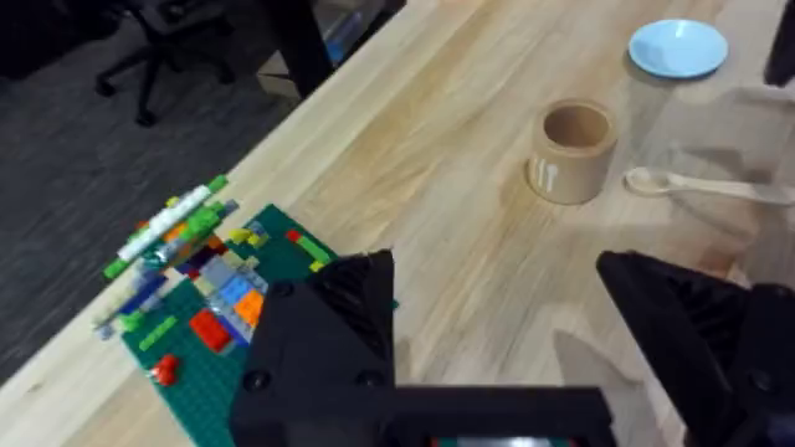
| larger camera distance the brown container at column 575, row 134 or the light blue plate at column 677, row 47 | light blue plate |
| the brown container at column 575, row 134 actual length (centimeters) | 7.8 |
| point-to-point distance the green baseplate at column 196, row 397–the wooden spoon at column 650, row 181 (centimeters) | 37.2 |
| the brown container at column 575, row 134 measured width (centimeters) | 5.6 |
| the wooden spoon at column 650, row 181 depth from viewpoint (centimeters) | 35.0 |
